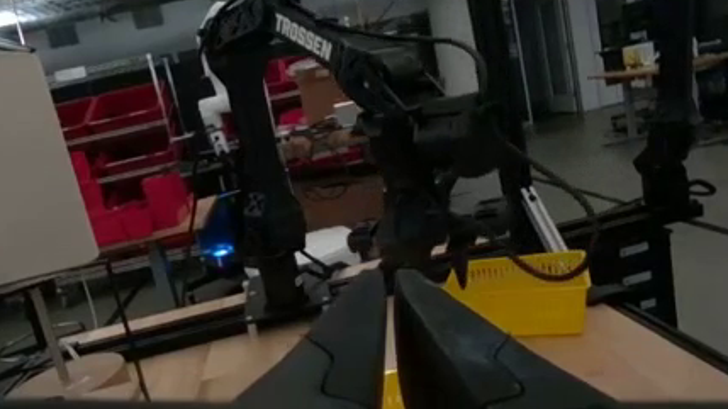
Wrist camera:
<question>Give me the range from the camera to point (80, 95). Round it.</question>
<answer>365 centimetres.</answer>
<question>Give me the range from the camera to point (555, 2). Round it.</question>
<answer>477 centimetres.</answer>
<question>Give me the range from the camera to point (133, 114). Round it.</question>
<answer>347 centimetres.</answer>
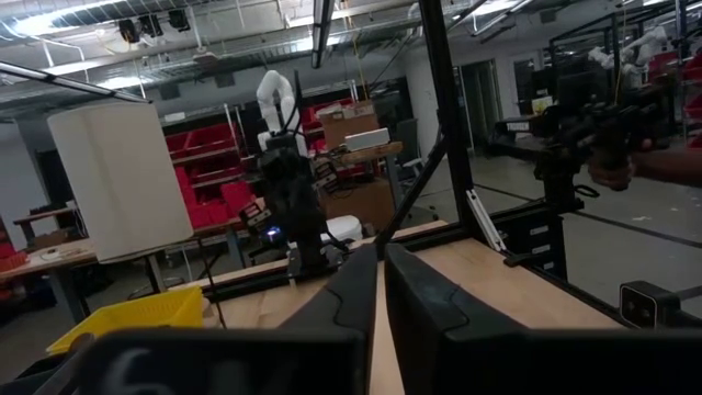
<question>Give me the range from the camera to point (155, 89). Round it.</question>
<answer>425 centimetres.</answer>
<question>Give me the range from the camera to point (246, 117). Round it.</question>
<answer>360 centimetres.</answer>
<question>Give me the range from the camera to point (242, 151). Round it.</question>
<answer>356 centimetres.</answer>
